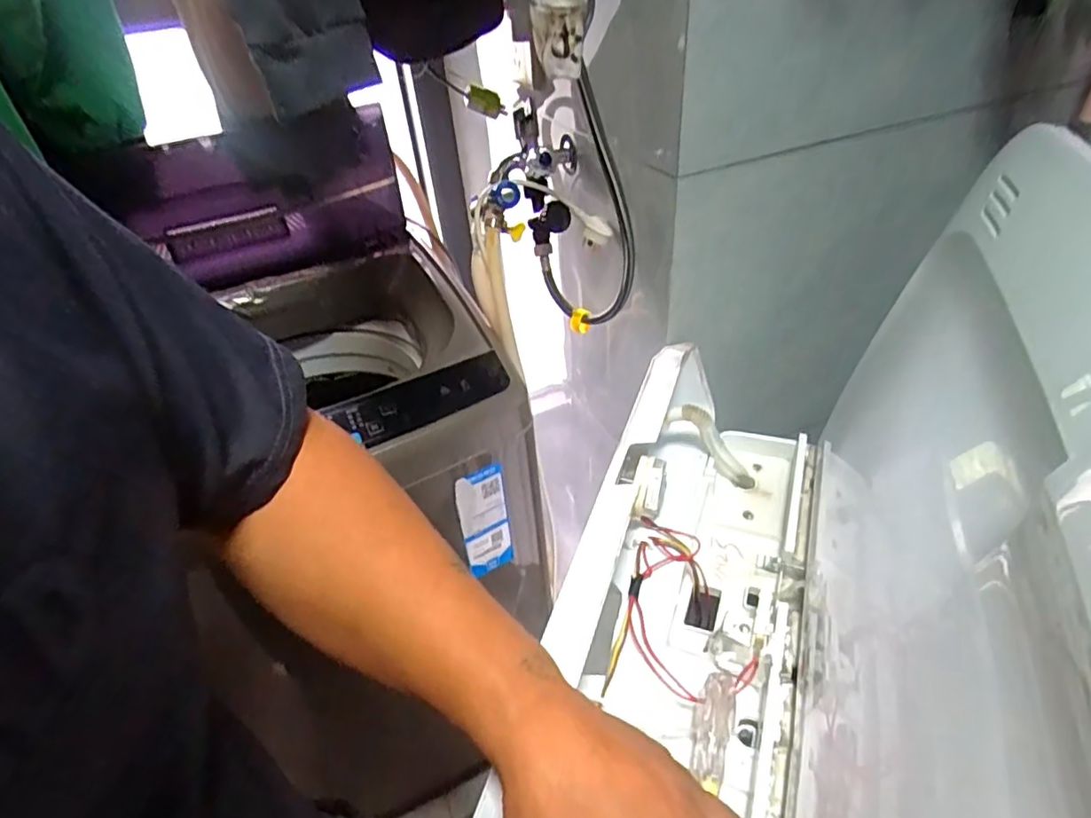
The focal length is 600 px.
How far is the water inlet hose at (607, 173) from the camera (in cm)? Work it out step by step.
Opposite edges: (585, 65), (584, 331)
Physical size ≈ 29.6 cm
Size in pixels = √((585 - 584)² + (331 - 65)²) = 266 px
Distance from the camera = focal length × physical size / size in pixels = 600 × 29.6 / 266 = 66.8 cm
